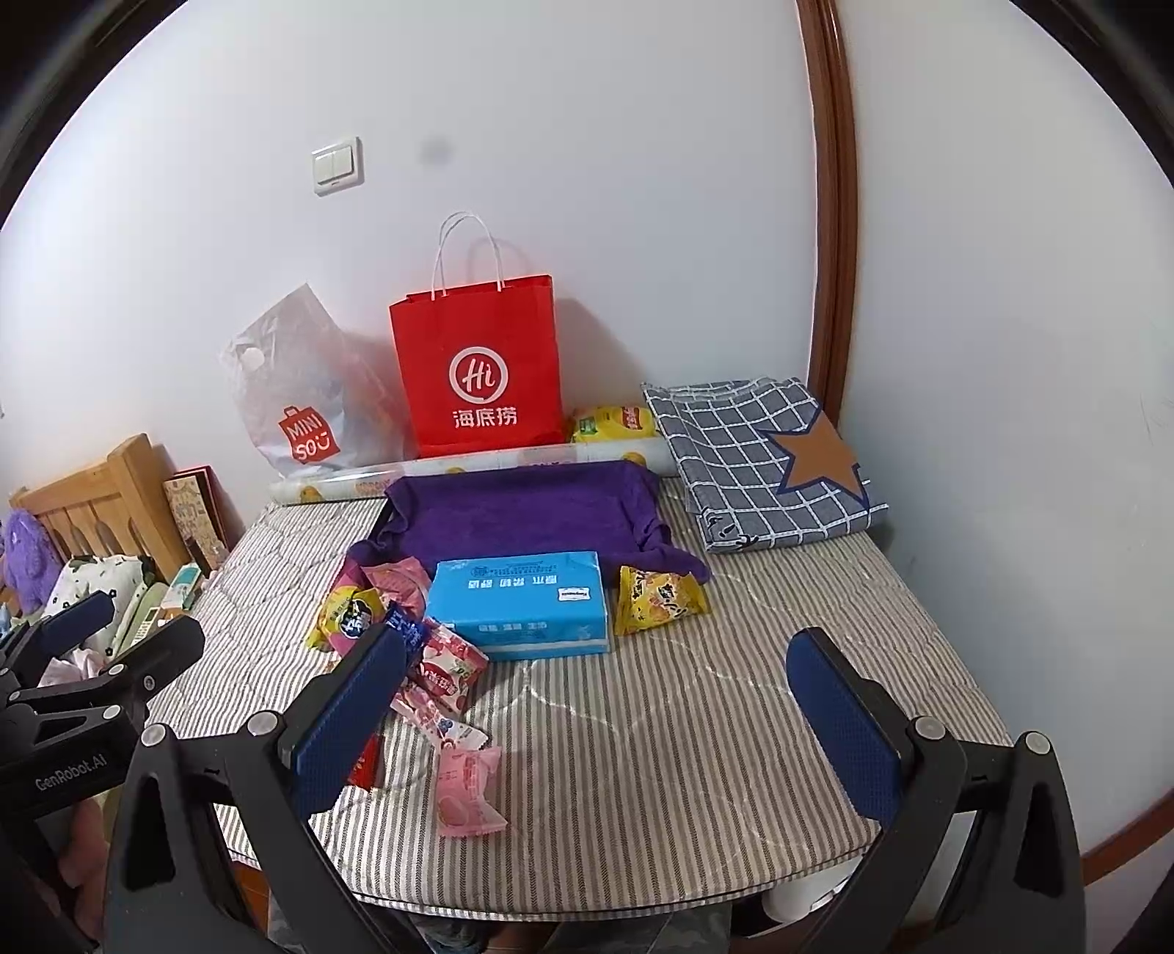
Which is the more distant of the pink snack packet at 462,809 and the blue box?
the blue box
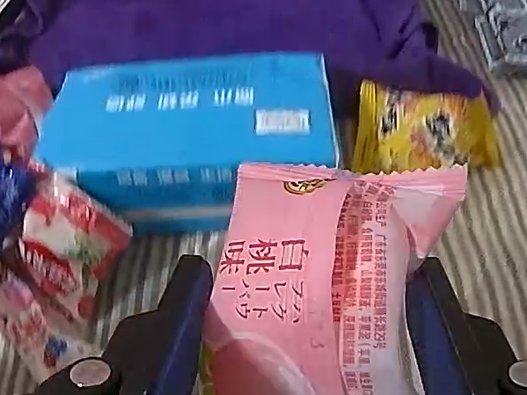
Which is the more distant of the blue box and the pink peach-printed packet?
the blue box
